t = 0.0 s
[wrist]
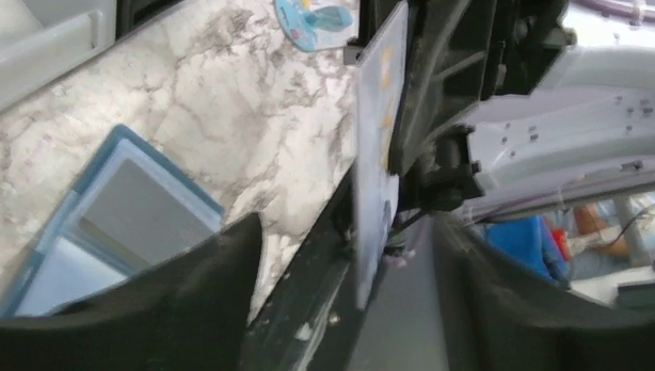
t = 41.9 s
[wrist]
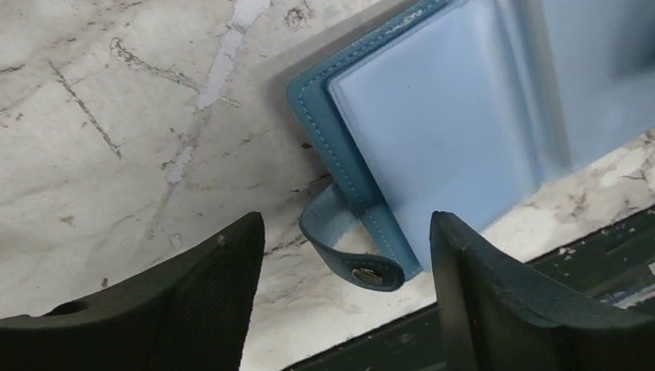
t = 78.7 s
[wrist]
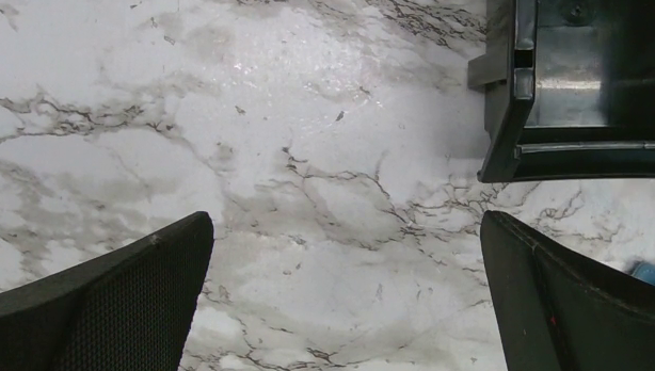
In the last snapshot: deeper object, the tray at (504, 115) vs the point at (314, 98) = the point at (314, 98)
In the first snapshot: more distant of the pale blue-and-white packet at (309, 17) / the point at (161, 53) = the pale blue-and-white packet at (309, 17)
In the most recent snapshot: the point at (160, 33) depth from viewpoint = 10 in
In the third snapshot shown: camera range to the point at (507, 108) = 7 in
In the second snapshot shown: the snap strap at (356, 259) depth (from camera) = 6 in
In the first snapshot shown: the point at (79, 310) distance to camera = 3 in
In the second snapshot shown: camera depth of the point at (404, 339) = 9 in
